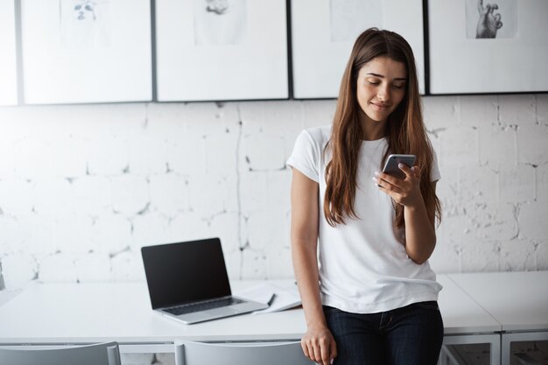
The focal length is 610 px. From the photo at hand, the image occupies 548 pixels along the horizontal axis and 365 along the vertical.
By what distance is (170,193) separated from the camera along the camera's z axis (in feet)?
7.02

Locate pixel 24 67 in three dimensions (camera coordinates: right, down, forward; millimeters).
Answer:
(-851, -392, 2084)

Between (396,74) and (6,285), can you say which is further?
(6,285)

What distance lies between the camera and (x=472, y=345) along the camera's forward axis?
7.36 feet

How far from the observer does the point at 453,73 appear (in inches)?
81.5

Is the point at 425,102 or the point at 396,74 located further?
the point at 425,102

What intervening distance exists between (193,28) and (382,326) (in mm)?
1174

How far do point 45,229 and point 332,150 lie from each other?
1.15 m

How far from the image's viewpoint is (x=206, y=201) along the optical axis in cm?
214

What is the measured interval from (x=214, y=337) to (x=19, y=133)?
43.6 inches

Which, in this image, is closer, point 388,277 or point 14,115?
point 388,277

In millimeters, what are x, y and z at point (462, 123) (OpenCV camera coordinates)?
(658, -205, 2129)

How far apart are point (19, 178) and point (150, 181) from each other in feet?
1.50

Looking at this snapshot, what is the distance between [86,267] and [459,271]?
1325mm

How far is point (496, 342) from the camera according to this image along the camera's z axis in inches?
61.3

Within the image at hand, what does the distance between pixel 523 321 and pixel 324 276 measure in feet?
1.73

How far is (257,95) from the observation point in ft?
6.79

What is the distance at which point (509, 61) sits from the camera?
2070 mm

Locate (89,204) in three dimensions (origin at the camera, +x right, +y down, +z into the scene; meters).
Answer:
(-0.65, 0.08, 2.15)

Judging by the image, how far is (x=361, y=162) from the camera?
157 centimetres

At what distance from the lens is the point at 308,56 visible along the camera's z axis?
6.75ft
